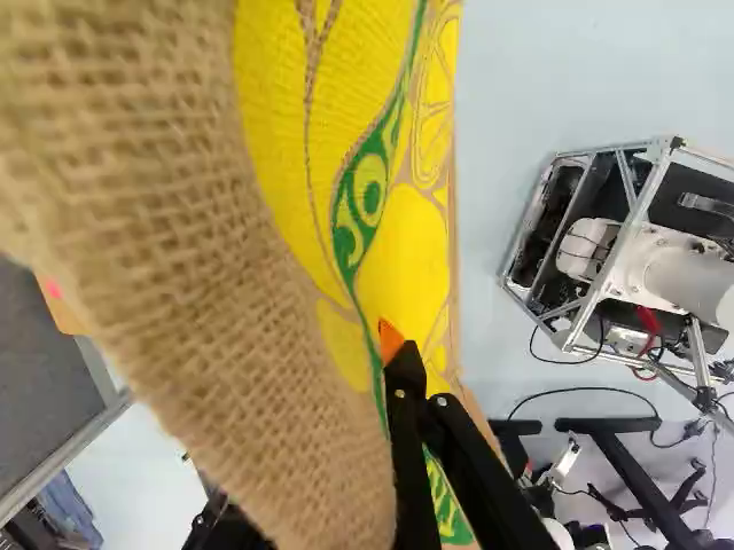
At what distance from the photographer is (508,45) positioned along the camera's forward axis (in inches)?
37.36

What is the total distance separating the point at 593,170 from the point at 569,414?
1.361m

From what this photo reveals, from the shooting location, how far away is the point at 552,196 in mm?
1058

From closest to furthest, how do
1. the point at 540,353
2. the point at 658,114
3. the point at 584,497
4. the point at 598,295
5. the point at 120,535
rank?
the point at 598,295 < the point at 658,114 < the point at 540,353 < the point at 584,497 < the point at 120,535

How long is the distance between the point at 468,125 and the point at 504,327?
2.994ft

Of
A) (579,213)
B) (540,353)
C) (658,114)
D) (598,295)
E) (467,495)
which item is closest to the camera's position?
(467,495)

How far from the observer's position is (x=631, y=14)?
89.6cm

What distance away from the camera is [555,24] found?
0.921 metres

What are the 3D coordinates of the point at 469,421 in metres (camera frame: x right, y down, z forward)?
(0.039, 0.057, 0.115)

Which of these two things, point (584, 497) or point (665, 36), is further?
point (584, 497)

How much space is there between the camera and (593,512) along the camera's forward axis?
1715mm

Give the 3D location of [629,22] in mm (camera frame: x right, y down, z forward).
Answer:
(877, -918, 906)

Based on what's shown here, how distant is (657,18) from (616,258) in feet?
3.276

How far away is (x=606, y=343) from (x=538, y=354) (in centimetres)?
64.7

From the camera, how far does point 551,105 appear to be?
101.2 cm

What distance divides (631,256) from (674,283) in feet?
0.337

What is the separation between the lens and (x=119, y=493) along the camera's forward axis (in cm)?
194.9

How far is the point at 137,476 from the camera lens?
1.861 m

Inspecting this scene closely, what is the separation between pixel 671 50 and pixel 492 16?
668 mm

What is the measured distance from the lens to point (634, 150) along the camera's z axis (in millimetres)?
665

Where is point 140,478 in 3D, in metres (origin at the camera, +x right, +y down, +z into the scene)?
(-1.660, 1.356, 1.869)

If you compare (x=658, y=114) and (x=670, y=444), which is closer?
(x=658, y=114)

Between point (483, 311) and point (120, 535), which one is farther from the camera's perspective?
point (120, 535)
